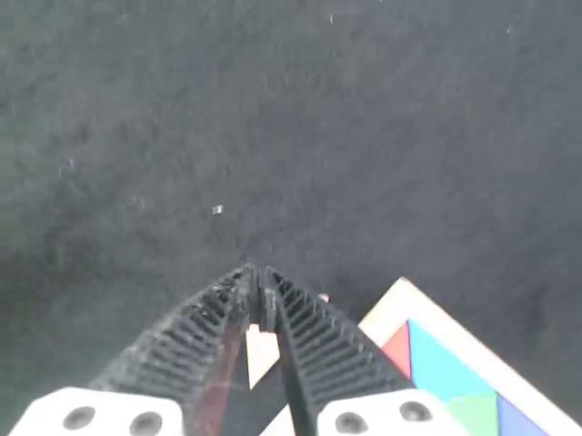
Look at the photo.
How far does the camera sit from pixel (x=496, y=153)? 18 centimetres.
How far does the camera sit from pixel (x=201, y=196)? 17 centimetres.
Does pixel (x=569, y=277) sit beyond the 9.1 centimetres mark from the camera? Yes.
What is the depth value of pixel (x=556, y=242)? 18 centimetres.
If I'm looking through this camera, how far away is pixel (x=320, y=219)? 18 centimetres.
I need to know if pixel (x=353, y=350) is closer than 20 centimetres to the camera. Yes.
